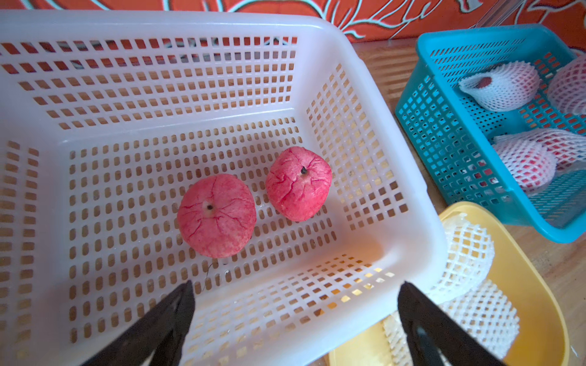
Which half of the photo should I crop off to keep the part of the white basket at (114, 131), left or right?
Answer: right
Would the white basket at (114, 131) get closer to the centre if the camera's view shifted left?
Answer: yes
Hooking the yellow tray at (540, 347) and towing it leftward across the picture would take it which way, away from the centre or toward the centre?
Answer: toward the centre
